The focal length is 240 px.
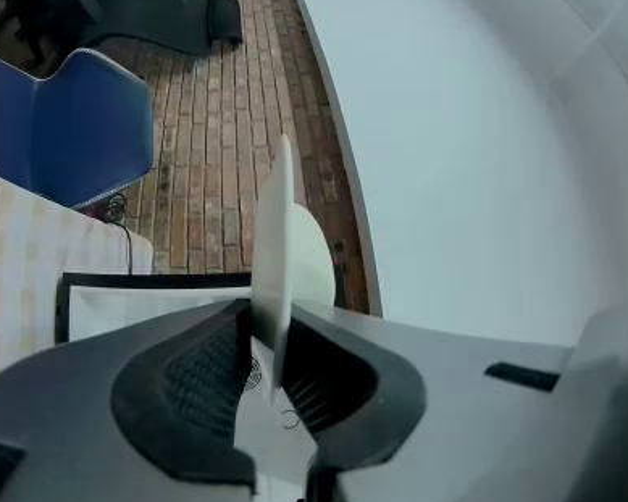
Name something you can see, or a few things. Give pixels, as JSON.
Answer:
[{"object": "plate", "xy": [275, 242]}]

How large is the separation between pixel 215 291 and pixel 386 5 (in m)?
1.559

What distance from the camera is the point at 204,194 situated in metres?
0.750

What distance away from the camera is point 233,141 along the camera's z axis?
0.792 metres

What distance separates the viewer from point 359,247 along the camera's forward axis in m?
0.844

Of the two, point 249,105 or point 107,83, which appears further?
point 249,105

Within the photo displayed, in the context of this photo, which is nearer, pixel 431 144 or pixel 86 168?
pixel 86 168

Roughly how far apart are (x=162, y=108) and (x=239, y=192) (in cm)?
51.5

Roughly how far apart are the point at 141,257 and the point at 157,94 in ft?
2.340

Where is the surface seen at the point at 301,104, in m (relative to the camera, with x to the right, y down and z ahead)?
(-0.033, -0.590, 0.869)

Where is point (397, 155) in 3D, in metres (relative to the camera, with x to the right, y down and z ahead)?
(0.288, -0.300, 0.766)

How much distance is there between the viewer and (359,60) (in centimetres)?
79.4

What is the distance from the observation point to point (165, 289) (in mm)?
329

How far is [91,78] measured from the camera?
0.372 meters

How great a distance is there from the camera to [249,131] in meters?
0.810

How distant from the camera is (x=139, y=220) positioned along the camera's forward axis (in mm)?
693

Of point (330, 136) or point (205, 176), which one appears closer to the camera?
point (205, 176)

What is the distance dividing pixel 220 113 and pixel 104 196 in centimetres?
55.4
